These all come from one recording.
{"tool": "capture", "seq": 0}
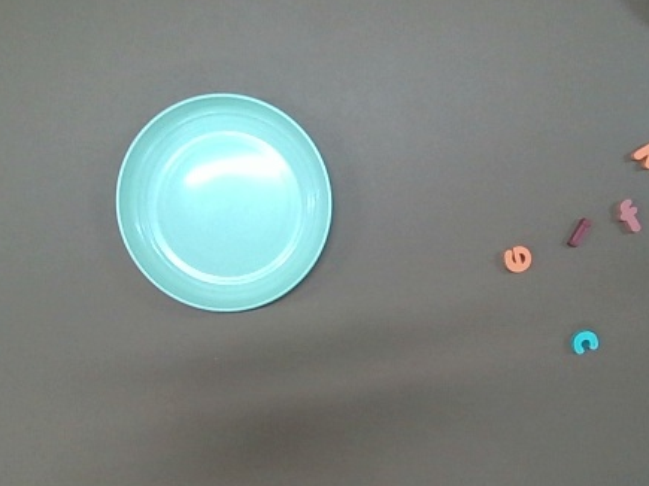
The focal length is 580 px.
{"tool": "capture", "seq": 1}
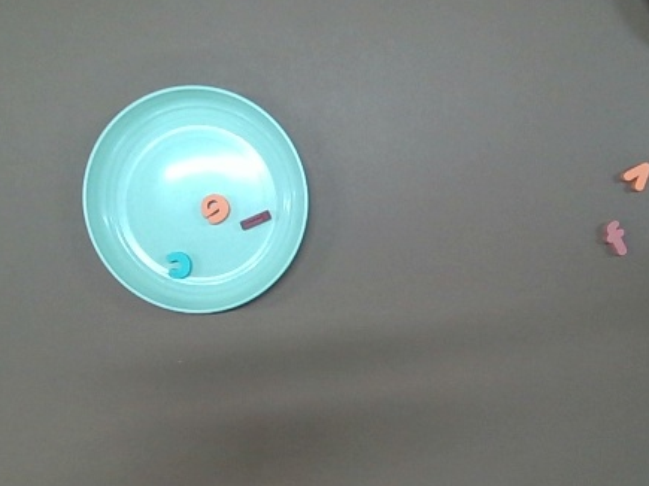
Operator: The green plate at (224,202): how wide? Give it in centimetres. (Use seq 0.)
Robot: 19.8 centimeters
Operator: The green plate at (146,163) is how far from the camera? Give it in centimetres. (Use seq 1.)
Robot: 51.9 centimeters
